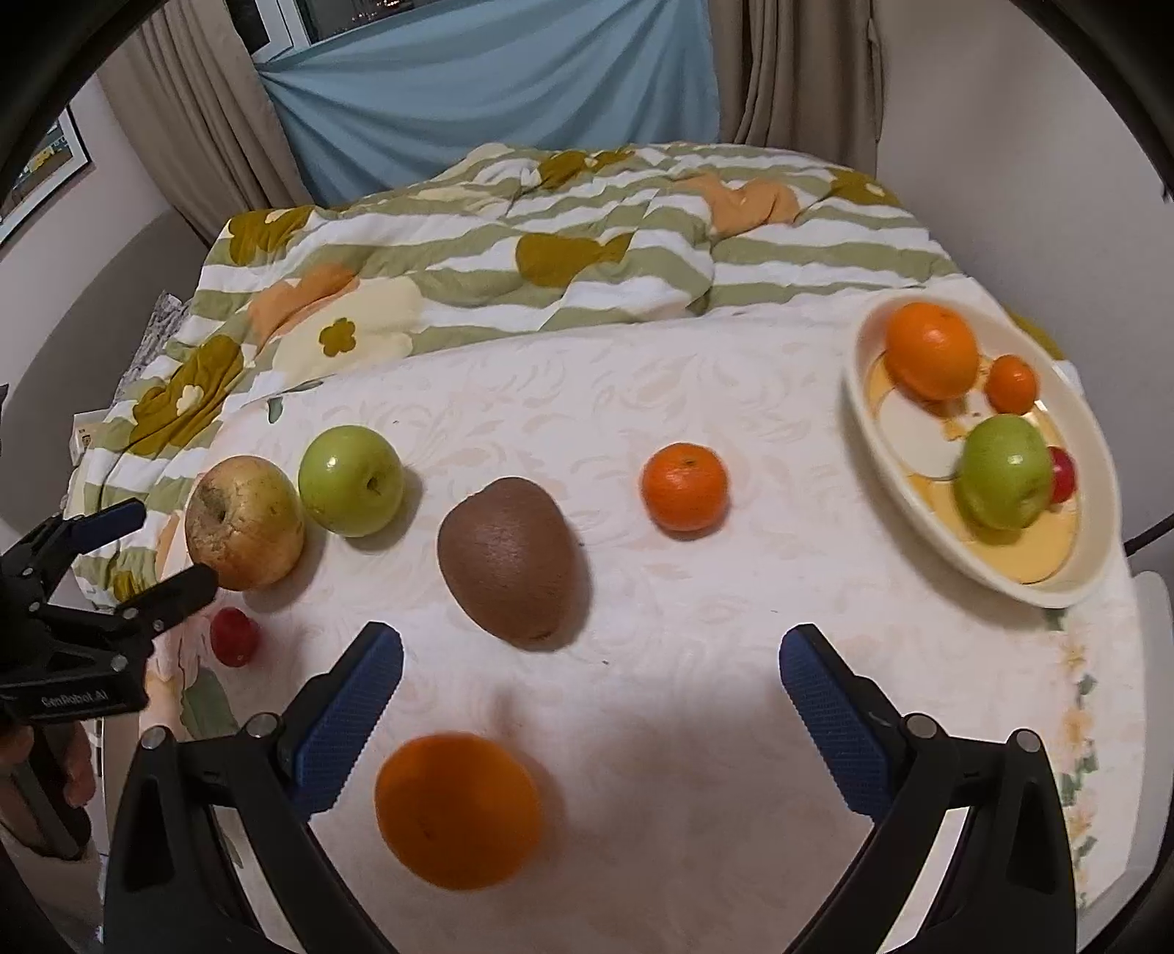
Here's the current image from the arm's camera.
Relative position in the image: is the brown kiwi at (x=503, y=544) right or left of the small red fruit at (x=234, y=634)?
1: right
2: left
1
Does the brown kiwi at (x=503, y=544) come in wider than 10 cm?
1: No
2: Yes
1
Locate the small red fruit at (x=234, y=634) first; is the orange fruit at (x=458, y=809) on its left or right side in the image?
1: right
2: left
1
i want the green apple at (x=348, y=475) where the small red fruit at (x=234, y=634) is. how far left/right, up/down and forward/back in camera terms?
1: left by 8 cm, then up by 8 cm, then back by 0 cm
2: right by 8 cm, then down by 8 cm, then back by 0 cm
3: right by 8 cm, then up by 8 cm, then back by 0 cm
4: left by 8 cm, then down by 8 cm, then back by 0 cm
4
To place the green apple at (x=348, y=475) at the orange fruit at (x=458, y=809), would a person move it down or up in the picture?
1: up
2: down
2
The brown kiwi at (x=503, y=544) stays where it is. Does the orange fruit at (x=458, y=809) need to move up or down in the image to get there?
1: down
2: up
2
